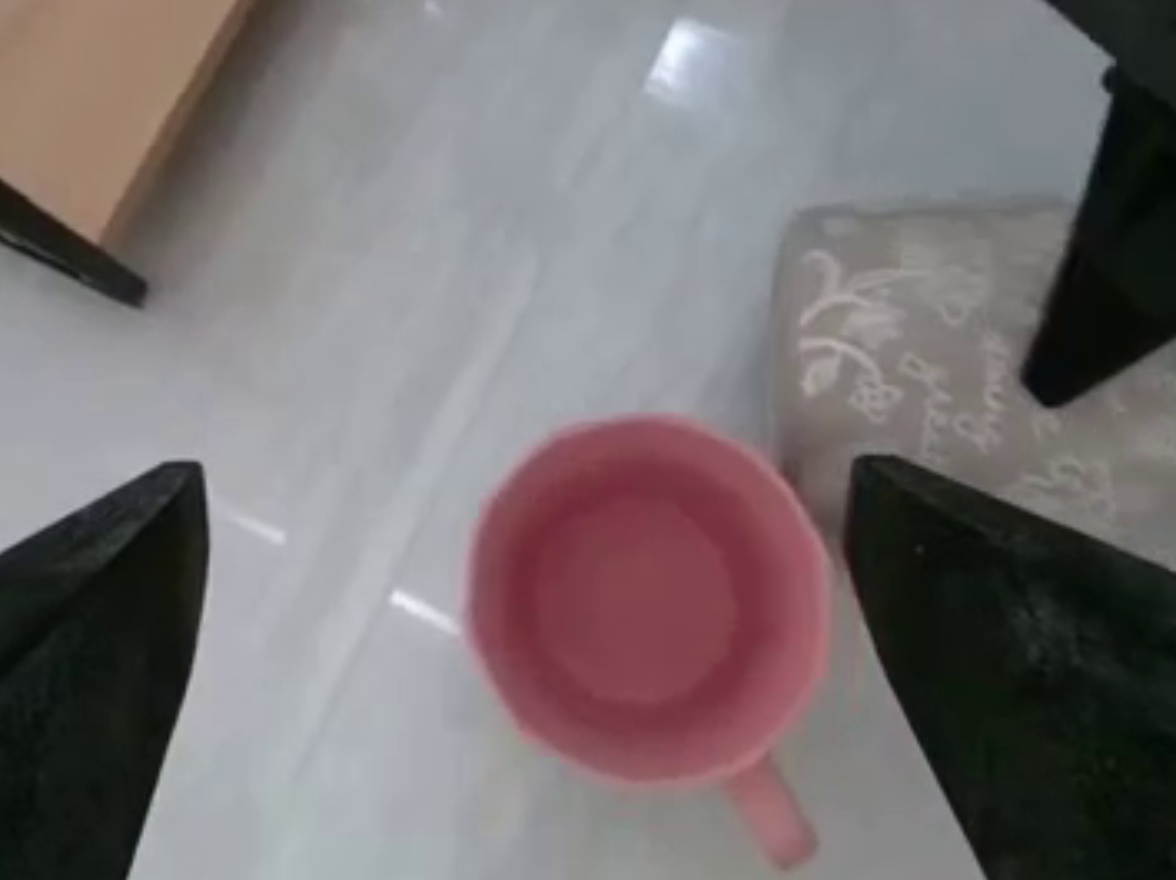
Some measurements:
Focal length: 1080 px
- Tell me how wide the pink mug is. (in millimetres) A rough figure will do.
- 89 millimeters
